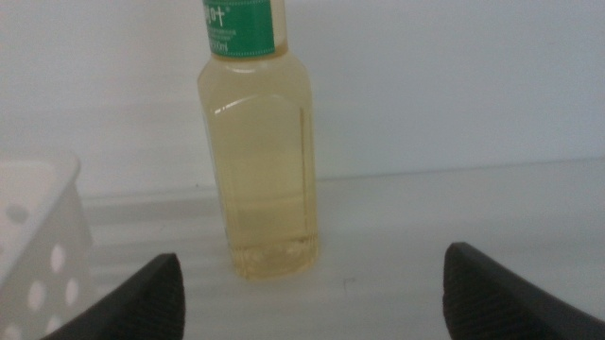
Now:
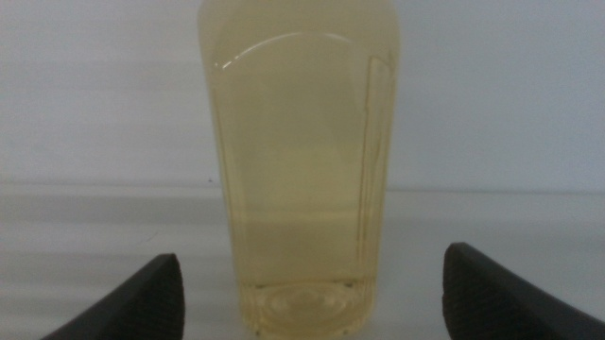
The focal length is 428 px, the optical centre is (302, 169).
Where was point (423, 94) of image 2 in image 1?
[338, 110]
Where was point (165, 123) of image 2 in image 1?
[160, 147]
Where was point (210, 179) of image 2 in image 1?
[195, 185]
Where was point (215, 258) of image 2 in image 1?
[208, 236]
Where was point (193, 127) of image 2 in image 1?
[180, 148]
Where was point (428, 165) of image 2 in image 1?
[349, 158]
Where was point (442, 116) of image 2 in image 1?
[352, 123]
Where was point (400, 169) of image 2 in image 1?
[330, 162]
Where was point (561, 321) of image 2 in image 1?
on the gripper
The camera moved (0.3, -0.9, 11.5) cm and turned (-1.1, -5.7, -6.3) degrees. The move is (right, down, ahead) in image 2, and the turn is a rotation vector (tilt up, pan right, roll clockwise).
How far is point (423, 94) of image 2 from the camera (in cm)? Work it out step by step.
In image 1: (338, 110)
Lens distortion: small
With the camera's turn undone = (338, 110) rotated by (1.1, 5.7, 6.3) degrees = (388, 107)
Shift in x = 388 − 423 = -35 px
Pixels from centre = 388 − 302 = 86 px
Depth = (focal length × move right − pixels from centre × move ahead) / shift = (428 × 0.3 − 86 × 11.5) / (-35) = (128.4 − 989) / (-35) = -860.6 / (-35) = 24.6 cm
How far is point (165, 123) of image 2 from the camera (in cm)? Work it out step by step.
In image 1: (160, 147)
Lens distortion: small
With the camera's turn undone = (160, 147) rotated by (1.1, 5.7, 6.3) degrees = (209, 127)
Shift in x = 209 − 165 = 44 px
Pixels from centre = 209 − 302 = -93 px
Depth = (focal length × move right − pixels from centre × move ahead) / shift = (428 × 0.3 − (-93) × 11.5) / 44 = (128.4 − (-1069.5)) / 44 = 1197.9 / 44 = 27.2 cm
